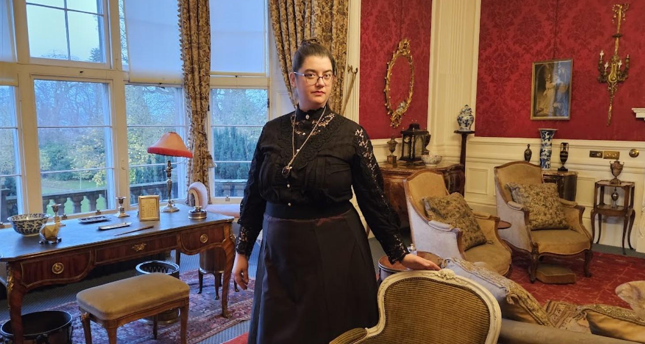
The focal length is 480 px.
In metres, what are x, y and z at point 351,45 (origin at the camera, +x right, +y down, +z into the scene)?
(0.31, -1.35, 5.11)

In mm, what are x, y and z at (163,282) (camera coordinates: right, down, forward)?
(-900, 625, 2701)

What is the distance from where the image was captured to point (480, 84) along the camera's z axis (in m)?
6.34

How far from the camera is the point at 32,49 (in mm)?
3718

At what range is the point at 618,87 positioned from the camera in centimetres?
528

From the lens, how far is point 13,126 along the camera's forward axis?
3664 millimetres

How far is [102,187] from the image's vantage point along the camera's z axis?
14.0 ft

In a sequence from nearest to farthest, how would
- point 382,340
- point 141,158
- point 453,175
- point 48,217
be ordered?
point 382,340, point 48,217, point 141,158, point 453,175

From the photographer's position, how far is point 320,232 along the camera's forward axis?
5.53 feet

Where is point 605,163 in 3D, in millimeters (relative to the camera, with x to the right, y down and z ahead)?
(3189, -97, 5370)

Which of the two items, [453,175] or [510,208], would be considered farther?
[453,175]

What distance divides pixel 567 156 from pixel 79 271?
5.15m

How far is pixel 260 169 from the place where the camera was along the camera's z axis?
5.91 ft

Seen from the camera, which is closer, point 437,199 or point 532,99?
point 437,199

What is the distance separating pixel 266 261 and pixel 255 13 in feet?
12.1

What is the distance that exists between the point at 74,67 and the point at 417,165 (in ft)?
12.0

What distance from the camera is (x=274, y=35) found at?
4.78m

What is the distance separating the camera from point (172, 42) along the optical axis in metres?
4.51

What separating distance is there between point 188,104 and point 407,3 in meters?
2.99

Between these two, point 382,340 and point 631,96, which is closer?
point 382,340

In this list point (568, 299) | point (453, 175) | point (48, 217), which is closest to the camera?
point (48, 217)

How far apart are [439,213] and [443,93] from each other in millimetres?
3172

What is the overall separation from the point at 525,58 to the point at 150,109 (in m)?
4.46
